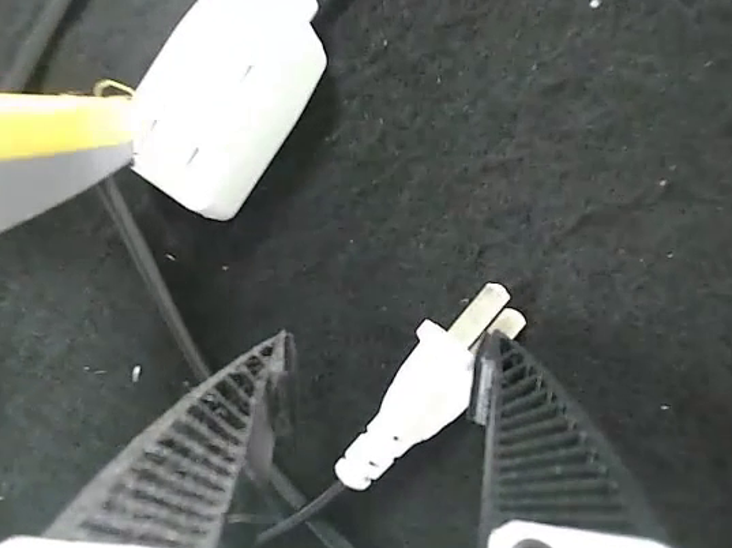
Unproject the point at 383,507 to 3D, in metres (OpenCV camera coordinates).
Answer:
(0.004, 0.055, 0.146)

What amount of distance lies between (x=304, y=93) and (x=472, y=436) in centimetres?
8.9

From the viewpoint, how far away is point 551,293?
0.143m

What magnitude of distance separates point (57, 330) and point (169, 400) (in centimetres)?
3.5

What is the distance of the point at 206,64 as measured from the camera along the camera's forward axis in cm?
13.2

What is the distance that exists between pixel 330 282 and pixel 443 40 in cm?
6.4

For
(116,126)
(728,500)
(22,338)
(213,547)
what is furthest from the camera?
(22,338)

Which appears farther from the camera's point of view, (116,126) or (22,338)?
(22,338)

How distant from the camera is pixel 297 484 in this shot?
0.149 meters

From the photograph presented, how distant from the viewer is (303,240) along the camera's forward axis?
0.152 metres

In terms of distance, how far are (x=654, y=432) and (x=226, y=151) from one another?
0.113 meters

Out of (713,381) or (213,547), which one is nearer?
(213,547)

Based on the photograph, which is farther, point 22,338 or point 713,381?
point 22,338

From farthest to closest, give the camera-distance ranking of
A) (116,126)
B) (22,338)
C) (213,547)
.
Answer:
(22,338) > (116,126) > (213,547)

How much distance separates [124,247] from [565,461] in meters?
0.117

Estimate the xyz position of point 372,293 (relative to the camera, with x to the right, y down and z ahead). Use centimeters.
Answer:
(0.2, 0.5, 14.9)

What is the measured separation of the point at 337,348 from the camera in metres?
0.150

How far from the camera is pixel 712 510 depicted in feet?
0.449

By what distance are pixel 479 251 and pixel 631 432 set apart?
5.2 centimetres

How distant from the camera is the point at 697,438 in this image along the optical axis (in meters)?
0.138

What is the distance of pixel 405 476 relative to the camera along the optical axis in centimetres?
14.6

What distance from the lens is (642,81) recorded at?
0.469 feet

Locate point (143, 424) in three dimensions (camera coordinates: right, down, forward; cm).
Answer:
(-5.6, 3.8, 15.5)
